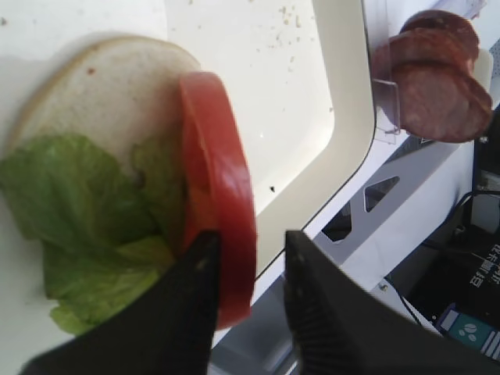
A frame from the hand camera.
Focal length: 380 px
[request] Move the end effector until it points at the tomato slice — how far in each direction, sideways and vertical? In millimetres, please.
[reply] 10 left, then 26 up
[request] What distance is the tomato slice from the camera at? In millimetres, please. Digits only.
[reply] 109
